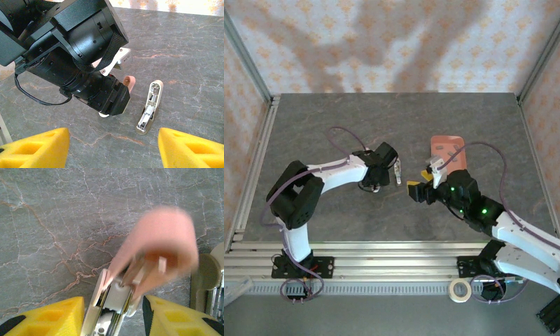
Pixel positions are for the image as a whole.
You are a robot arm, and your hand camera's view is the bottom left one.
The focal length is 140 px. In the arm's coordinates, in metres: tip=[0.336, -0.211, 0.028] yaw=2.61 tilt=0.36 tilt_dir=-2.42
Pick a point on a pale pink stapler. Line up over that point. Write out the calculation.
Pale pink stapler: pixel (115, 297)
Spot straight below the gripper: (112, 303)
Offset right in the picture ~ 0.002 m
Offset up in the picture ~ 0.006 m
Picture right, in the arm's axes = (cos(yaw), sin(yaw)) = (cos(2.61), sin(2.61)) = (-0.862, 0.507)
Picture up, in the arm's axes = (-sin(yaw), cos(yaw)) = (-0.507, -0.862)
Move = offset right * picture right + offset up * picture up = 0.002 * (-0.862, 0.507) + 0.006 * (-0.507, -0.862) = (-0.005, -0.004) m
New position = tip + move = (0.336, -0.211) + (-0.005, -0.004) = (0.331, -0.215) m
Distance to move = sqrt((-0.005)**2 + (-0.004)**2) = 0.006 m
Already lined up (within 0.02 m)? 0.006 < 0.02, so yes
